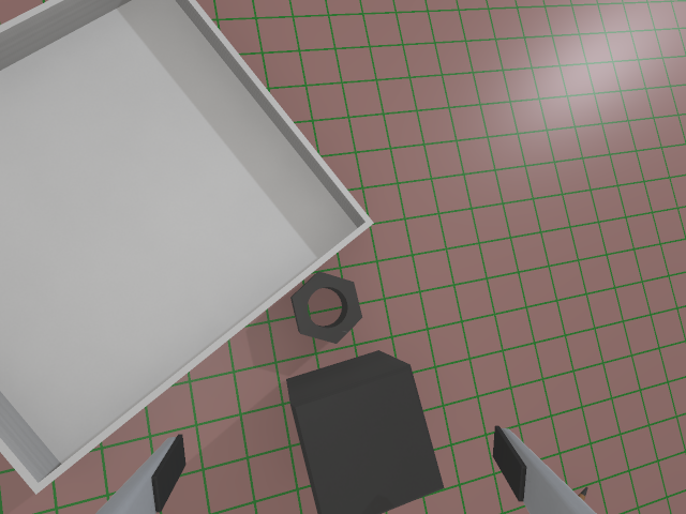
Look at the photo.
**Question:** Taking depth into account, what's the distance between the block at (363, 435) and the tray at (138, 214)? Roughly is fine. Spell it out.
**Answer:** Twelve centimetres

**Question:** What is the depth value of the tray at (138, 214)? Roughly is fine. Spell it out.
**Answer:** Fifteen centimetres

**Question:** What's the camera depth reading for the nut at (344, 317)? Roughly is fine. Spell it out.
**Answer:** Fifteen centimetres

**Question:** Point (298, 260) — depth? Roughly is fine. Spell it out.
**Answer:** Sixteen centimetres

